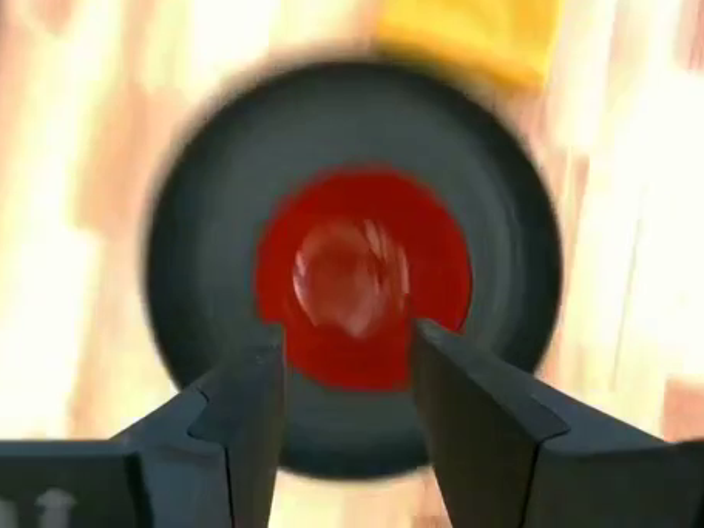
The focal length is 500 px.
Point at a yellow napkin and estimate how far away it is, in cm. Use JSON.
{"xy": [467, 19], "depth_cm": 31.9}
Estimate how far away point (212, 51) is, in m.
0.31
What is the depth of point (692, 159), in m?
0.36
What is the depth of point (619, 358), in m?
0.34
